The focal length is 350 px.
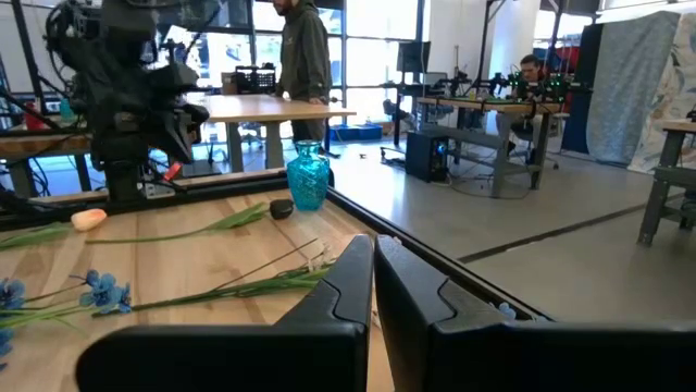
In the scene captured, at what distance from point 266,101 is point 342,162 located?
2364 millimetres

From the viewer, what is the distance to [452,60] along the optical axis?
14.284 feet

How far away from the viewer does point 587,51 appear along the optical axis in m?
4.587

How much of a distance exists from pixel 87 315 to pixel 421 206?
2840mm

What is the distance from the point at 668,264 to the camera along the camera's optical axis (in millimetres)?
2111

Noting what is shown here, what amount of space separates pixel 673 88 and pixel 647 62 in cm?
41.5

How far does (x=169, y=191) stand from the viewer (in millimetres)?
713

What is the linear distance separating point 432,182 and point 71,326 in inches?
139.90

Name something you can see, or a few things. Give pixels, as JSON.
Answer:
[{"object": "table", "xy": [272, 109]}]

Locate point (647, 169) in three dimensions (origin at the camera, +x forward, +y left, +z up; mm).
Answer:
(4083, -3507, 265)

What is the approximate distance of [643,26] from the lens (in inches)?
159.17

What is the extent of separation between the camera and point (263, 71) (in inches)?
144.30

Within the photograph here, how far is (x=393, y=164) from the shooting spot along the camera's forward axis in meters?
4.387

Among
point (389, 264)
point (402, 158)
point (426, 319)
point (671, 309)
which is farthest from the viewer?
point (402, 158)

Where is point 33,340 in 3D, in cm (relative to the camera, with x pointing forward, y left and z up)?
(34.3, 30.6, -14.5)

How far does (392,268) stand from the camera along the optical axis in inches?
3.22

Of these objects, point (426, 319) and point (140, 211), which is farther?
point (140, 211)

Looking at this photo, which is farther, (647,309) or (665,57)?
(665,57)
